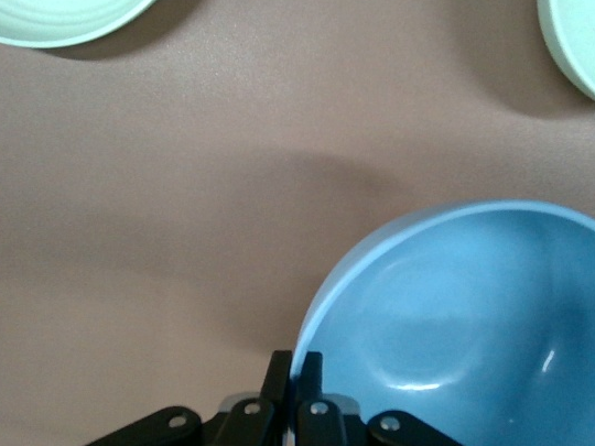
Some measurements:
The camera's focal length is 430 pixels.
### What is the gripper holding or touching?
Its black fingers are closed around the rim of a blue bowl.

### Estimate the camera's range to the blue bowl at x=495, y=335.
~17.8 cm

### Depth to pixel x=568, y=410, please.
~16.0 cm

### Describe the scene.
A black gripper is at the rim of a blue bowl on a plain beige-brown surface. Two pale green dishes are partly visible in the top corners, and soft shadows fall across the surface.

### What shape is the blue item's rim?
The rim is round, though part of it is cut off by the photo's edge.

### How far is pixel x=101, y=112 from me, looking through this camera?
~26.1 cm

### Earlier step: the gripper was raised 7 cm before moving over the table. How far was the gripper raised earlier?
7 cm

